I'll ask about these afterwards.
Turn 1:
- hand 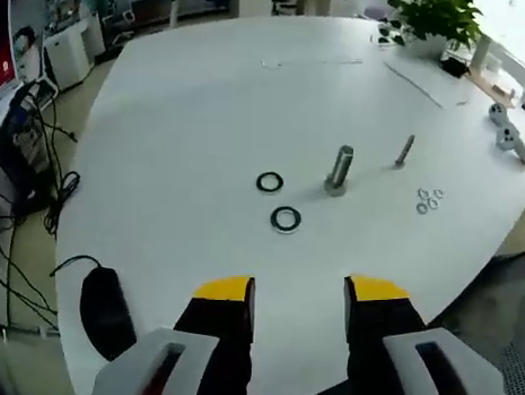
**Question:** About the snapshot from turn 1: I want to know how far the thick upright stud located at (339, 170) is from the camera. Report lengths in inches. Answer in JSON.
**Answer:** {"estimate_in": 10.8}

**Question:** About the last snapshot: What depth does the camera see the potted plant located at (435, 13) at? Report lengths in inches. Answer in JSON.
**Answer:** {"estimate_in": 20.0}

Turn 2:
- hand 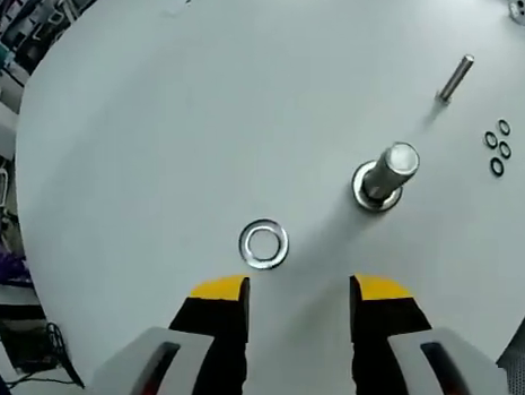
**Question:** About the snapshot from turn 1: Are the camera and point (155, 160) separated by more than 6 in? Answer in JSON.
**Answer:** {"estimate": true}

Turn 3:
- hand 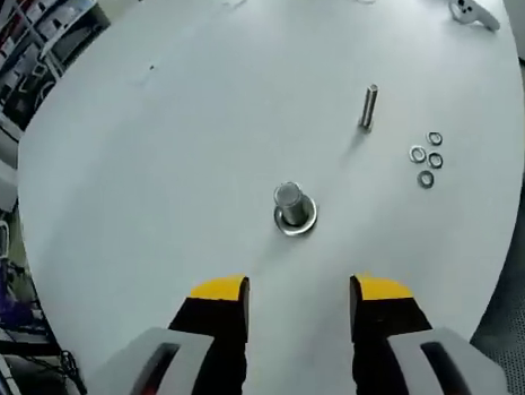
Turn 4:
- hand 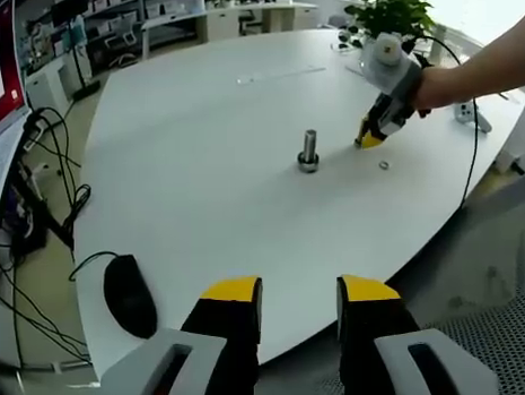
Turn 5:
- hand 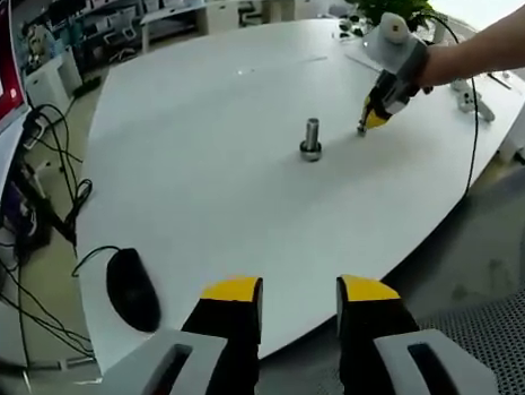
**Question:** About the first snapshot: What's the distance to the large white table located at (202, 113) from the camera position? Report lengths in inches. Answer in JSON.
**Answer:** {"estimate_in": 16.1}

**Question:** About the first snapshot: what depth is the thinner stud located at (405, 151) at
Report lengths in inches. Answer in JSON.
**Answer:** {"estimate_in": 11.9}

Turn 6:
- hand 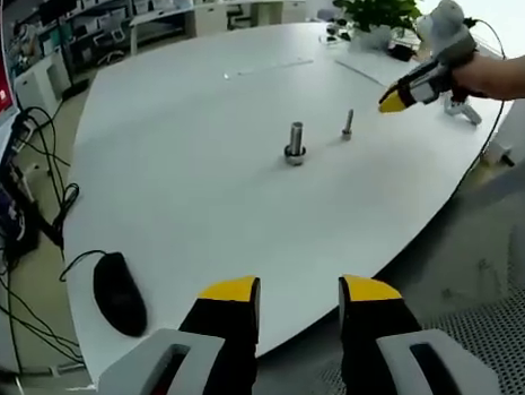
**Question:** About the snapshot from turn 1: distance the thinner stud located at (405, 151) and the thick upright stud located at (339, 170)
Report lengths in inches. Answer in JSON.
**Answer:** {"estimate_in": 5.0}

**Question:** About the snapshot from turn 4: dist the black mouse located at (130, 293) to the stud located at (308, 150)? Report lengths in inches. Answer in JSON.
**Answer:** {"estimate_in": 12.7}

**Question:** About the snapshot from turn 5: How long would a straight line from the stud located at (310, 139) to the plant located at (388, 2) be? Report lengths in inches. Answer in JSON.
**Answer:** {"estimate_in": 33.4}

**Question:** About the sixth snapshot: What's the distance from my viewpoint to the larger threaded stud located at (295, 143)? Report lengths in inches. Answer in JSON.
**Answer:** {"estimate_in": 13.8}

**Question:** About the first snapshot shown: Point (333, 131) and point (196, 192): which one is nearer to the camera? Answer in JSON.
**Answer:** {"estimate": "point (196, 192)"}

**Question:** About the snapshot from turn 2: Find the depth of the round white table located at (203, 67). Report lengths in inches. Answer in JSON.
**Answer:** {"estimate_in": 8.8}

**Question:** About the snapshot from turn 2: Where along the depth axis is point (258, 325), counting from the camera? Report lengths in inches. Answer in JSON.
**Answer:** {"estimate_in": 6.3}

